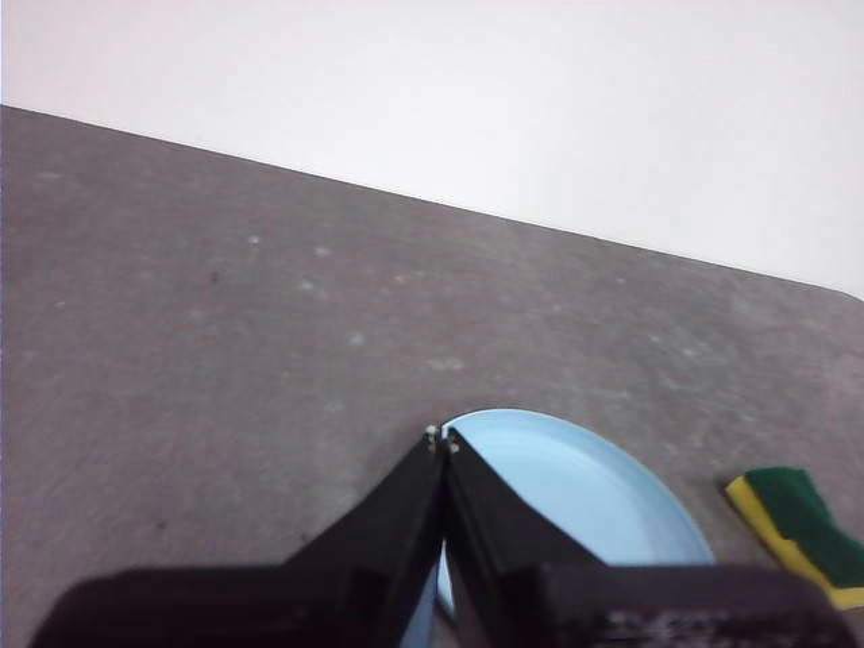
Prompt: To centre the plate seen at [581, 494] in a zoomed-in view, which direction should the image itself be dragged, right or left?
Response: left

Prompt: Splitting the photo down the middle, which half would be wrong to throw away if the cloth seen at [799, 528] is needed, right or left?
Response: right

